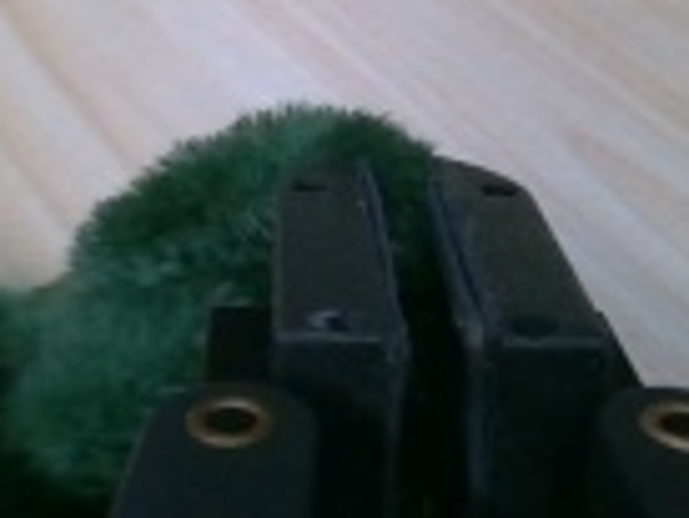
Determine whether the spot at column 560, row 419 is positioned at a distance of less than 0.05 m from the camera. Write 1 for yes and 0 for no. 0
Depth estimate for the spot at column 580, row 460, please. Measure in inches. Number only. 3.1
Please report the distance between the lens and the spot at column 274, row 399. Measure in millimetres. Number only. 75
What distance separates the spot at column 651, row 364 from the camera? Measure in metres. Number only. 0.166
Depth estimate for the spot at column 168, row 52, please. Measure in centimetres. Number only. 19.2
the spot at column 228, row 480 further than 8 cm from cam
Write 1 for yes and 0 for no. 0
